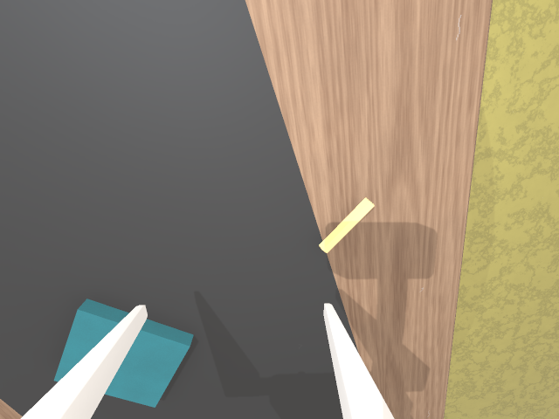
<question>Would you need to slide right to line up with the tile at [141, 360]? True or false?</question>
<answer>False</answer>
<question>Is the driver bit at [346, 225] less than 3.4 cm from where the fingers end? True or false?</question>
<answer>False</answer>
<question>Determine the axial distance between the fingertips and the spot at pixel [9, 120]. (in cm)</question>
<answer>About 3 cm</answer>
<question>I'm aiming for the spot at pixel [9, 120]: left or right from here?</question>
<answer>Left</answer>
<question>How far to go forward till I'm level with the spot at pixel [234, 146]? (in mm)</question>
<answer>About 39 mm</answer>
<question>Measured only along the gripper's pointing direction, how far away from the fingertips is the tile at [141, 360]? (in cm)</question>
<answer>About 3 cm</answer>
